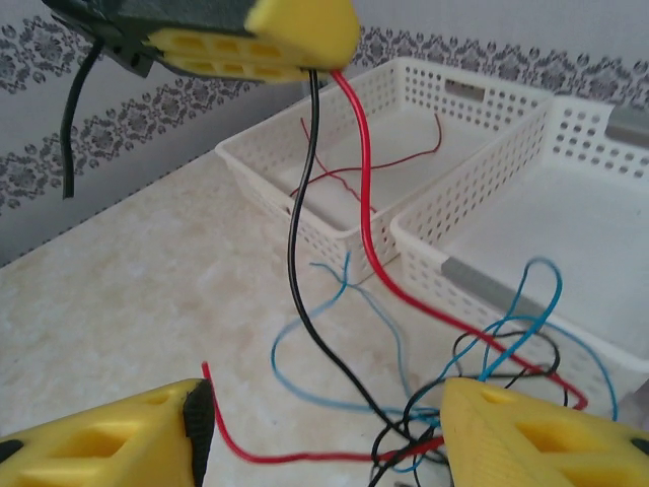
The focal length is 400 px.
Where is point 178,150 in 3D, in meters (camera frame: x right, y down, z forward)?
(-0.256, -0.170, 0.697)

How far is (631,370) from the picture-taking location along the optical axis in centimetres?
22.8

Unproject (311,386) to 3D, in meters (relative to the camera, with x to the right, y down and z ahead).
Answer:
(-0.011, 0.117, 0.337)

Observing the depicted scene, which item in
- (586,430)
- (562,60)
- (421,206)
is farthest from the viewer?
(562,60)

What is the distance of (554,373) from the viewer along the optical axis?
0.297m

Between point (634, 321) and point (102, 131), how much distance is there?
0.695m

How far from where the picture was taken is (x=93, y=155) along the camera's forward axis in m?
0.605

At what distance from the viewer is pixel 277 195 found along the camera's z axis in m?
0.410

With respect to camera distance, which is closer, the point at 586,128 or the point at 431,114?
the point at 586,128

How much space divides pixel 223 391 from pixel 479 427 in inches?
12.28

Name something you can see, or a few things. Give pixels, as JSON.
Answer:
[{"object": "black strand", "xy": [292, 263]}, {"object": "red strand", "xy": [366, 233]}]

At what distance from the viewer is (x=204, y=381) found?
3.54 inches

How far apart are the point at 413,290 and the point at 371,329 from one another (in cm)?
5.8

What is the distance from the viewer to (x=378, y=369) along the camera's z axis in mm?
338

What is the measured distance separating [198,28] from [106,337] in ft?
1.272

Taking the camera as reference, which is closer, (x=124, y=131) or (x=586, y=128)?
(x=586, y=128)

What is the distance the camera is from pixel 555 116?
1.513 feet

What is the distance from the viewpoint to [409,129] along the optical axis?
0.608m
